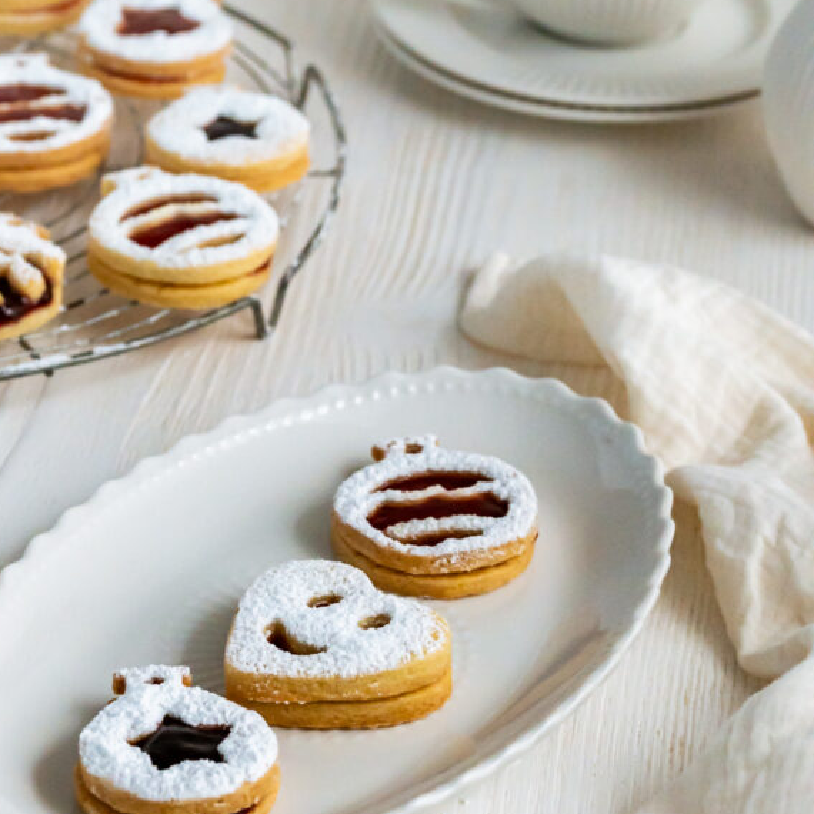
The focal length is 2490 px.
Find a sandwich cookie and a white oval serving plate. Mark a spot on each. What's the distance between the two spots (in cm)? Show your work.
Sandwich cookie: pixel (336, 651), depth ≈ 62.1 cm
White oval serving plate: pixel (264, 520), depth ≈ 69.9 cm
Difference in the image plane ≈ 3.6 cm
Depth difference = 69.9 - 62.1 = 7.8 cm
Distance = sqrt(difference in the image plane^2 + depth difference^2) = sqrt(3.6^2 + 7.8^2) = 8.6 cm
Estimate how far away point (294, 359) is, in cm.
78.4
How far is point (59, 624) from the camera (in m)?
0.655
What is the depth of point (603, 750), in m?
0.642
